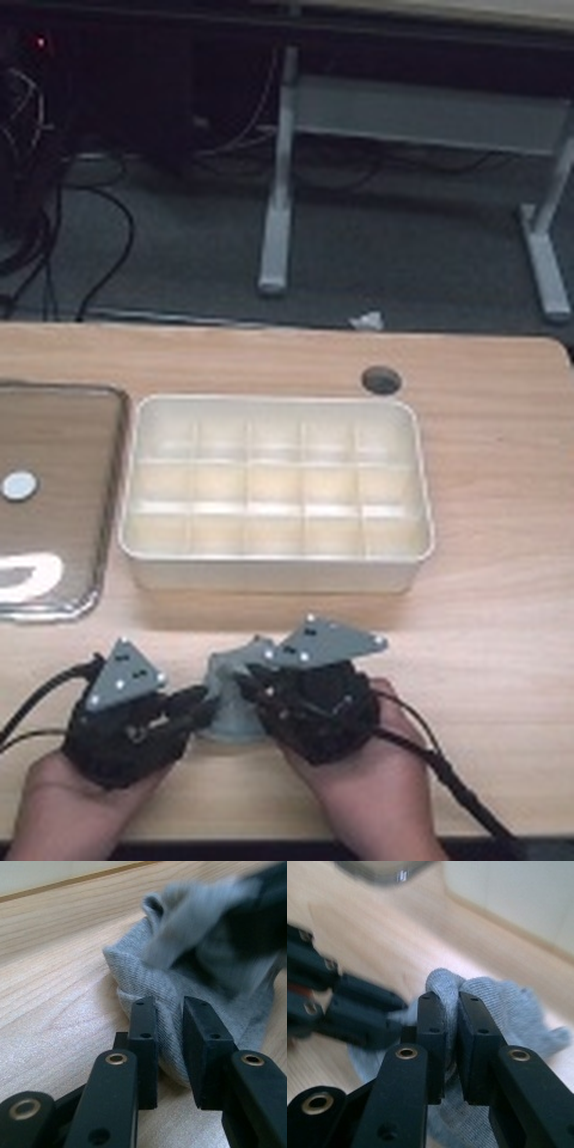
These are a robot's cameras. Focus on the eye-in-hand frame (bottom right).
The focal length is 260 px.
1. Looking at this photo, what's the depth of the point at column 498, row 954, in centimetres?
18.6 cm
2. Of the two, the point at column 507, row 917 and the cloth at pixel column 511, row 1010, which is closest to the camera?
the cloth at pixel column 511, row 1010
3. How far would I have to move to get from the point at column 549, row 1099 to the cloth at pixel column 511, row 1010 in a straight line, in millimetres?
58 mm
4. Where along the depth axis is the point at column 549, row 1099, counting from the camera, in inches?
2.1 in
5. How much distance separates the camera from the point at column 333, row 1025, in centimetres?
12.2 cm
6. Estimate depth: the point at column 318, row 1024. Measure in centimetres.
11.6 cm
